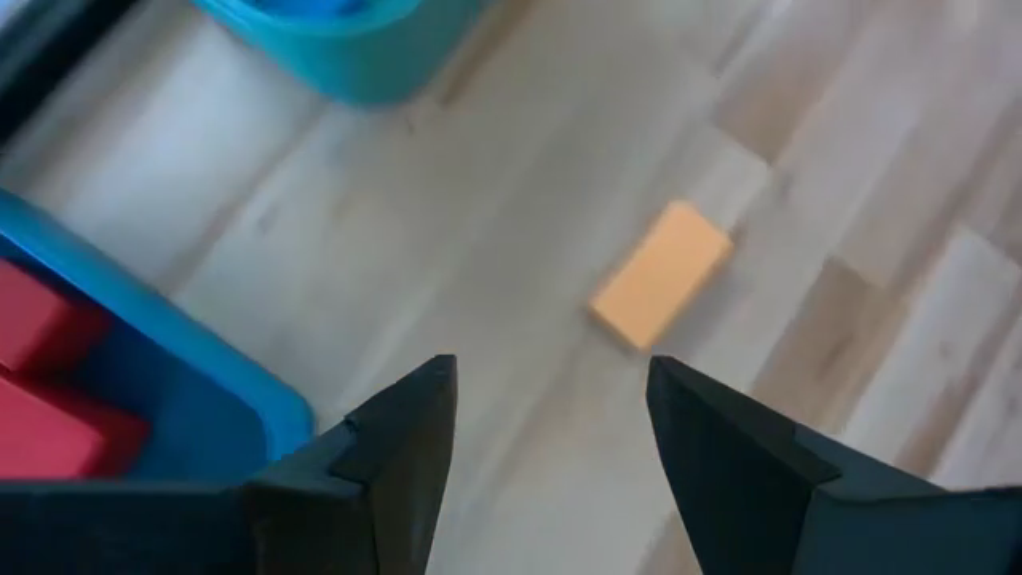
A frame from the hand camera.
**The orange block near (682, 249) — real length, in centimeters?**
5.9 centimeters.

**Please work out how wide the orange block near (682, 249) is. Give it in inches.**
Maybe 1.2 inches.

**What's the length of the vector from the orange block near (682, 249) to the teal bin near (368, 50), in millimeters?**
Somewhere around 139 millimeters.

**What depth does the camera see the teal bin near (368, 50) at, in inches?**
The camera is 6.5 inches from the teal bin near (368, 50).

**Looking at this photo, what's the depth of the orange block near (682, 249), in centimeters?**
Somewhere near 21.2 centimeters.

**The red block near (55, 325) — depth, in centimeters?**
18.2 centimeters from the camera.

